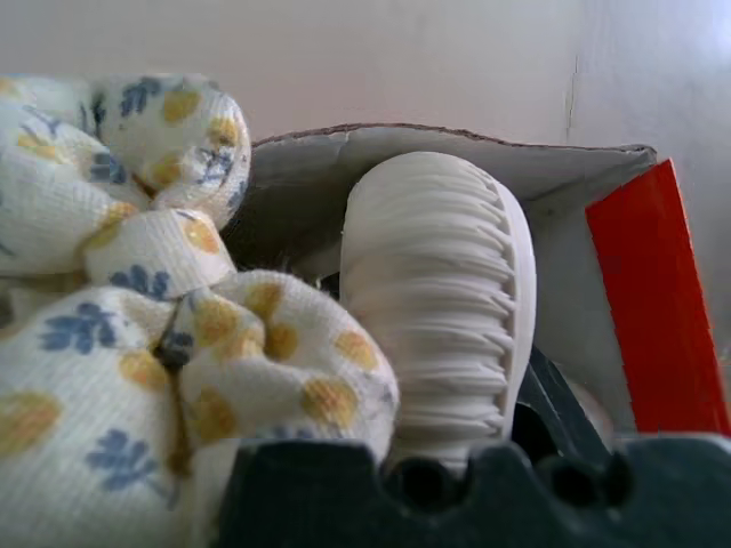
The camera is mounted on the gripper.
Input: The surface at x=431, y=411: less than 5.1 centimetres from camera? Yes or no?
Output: No
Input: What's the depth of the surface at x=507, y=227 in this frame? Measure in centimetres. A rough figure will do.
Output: About 8 centimetres
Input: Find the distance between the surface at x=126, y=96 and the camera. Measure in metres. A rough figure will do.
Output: About 0.07 metres
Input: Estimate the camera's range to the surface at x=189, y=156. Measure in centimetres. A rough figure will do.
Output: About 7 centimetres
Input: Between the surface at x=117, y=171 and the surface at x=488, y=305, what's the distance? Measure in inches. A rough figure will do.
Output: About 2 inches
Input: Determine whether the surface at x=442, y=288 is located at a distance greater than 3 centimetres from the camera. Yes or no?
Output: Yes
